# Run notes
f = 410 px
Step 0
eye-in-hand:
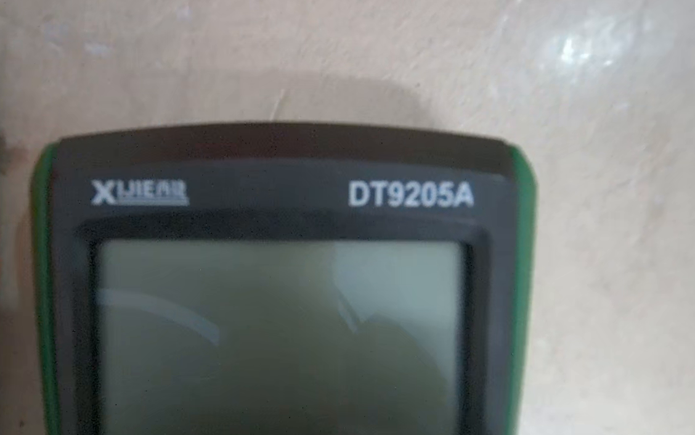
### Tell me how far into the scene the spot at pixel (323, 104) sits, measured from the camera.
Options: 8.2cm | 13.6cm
8.2cm

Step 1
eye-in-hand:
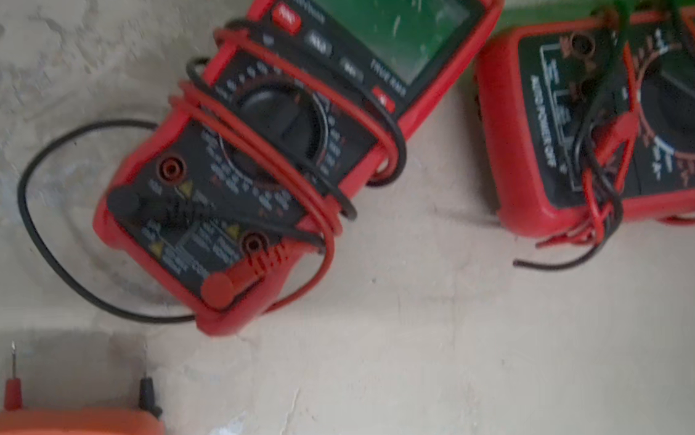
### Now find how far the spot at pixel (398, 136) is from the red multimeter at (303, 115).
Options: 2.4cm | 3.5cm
3.5cm

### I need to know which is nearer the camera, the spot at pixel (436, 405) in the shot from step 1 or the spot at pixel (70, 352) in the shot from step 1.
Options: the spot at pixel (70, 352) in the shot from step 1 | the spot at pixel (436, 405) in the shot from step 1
the spot at pixel (70, 352) in the shot from step 1

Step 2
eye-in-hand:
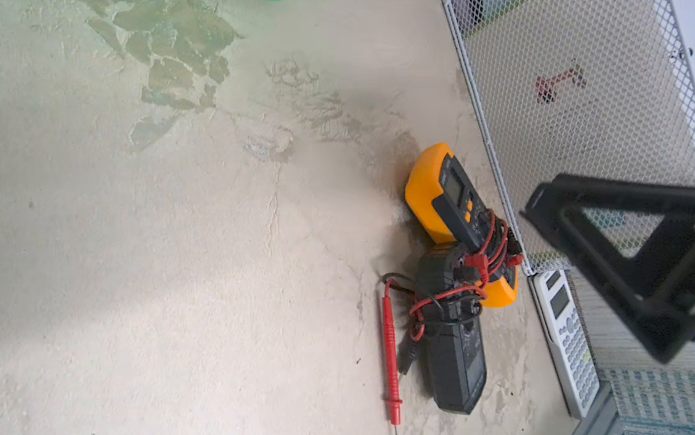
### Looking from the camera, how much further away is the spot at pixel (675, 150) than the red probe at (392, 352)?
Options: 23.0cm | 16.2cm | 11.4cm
11.4cm

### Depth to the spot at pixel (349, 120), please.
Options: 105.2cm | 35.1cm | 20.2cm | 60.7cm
35.1cm

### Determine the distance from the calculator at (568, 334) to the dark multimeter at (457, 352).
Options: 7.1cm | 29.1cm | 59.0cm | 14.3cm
29.1cm

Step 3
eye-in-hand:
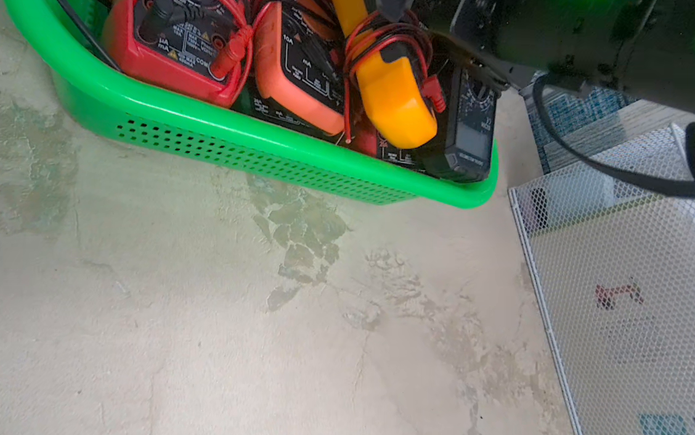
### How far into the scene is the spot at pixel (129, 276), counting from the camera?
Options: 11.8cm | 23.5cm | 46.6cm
23.5cm

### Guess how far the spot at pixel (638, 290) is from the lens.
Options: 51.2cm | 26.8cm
51.2cm

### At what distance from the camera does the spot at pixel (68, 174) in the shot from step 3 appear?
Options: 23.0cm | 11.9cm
23.0cm

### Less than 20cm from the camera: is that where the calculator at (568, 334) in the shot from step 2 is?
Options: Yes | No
No

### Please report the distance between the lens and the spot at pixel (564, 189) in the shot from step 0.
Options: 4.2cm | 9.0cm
9.0cm

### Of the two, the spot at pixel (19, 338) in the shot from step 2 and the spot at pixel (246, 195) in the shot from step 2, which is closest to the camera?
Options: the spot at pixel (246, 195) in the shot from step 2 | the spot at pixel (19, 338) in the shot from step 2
the spot at pixel (19, 338) in the shot from step 2

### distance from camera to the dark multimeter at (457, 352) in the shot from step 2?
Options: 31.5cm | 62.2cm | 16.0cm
31.5cm

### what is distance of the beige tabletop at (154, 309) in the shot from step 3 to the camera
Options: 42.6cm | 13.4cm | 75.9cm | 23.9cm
23.9cm

